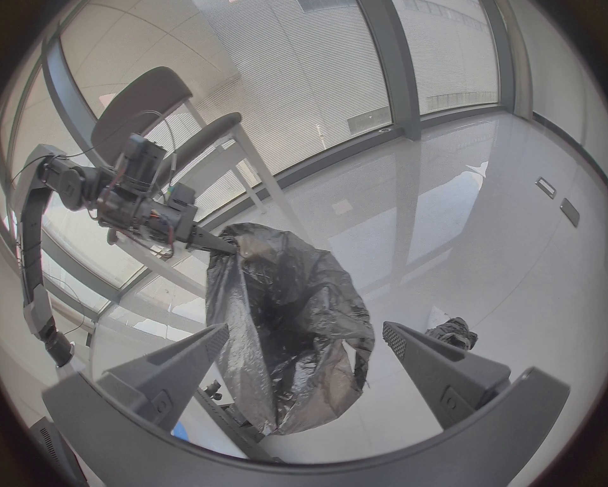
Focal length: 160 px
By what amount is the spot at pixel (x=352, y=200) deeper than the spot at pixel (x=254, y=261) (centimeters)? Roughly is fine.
38
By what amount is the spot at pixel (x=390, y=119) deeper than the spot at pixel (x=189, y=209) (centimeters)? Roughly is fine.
58
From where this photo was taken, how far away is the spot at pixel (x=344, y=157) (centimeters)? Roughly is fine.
82
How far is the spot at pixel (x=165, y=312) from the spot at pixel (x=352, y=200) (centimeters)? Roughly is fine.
109
